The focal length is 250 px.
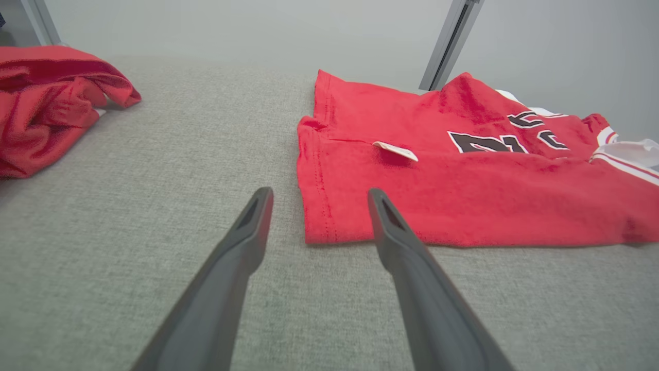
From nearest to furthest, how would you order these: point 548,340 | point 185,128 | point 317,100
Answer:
point 548,340
point 185,128
point 317,100

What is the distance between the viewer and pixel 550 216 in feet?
0.566

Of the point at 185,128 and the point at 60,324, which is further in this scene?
the point at 185,128

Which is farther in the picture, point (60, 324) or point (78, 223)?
point (78, 223)

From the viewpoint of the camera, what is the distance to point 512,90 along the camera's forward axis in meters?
0.662

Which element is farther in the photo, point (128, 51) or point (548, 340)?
point (128, 51)

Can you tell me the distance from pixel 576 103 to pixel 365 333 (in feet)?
2.958

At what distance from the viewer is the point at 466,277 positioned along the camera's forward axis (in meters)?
0.145

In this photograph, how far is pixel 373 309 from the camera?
0.127 meters

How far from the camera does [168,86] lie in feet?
0.881

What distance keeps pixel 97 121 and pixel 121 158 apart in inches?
2.57

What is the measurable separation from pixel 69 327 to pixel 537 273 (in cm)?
24.8

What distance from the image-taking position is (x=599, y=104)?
0.656m

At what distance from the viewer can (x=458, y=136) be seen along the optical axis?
0.249m

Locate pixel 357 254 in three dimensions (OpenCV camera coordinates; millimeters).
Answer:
(16, 44, 146)

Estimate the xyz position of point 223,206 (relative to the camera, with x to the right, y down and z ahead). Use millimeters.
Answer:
(-66, 18, 157)

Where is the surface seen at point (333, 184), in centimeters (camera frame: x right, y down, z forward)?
(0.3, 0.4, 17.3)

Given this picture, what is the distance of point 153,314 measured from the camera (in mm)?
112

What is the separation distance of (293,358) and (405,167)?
0.140 m

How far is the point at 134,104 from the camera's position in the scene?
0.232 metres

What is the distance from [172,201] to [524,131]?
1.052ft

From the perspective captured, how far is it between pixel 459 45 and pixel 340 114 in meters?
0.534

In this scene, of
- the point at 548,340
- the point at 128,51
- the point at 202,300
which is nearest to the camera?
the point at 202,300
